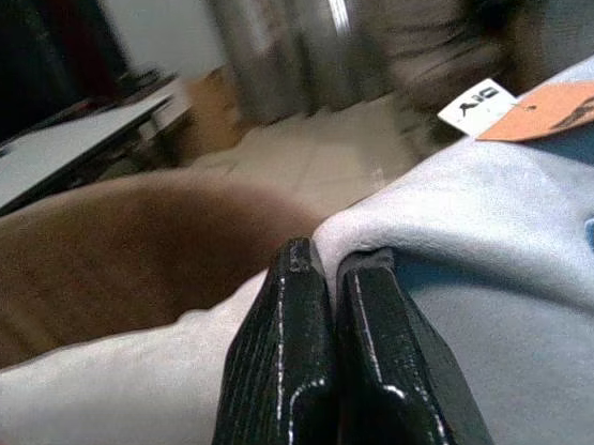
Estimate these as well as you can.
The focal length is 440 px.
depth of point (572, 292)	9.1 cm.
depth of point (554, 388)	8.7 cm.
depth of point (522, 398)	8.9 cm.
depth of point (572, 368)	8.8 cm.
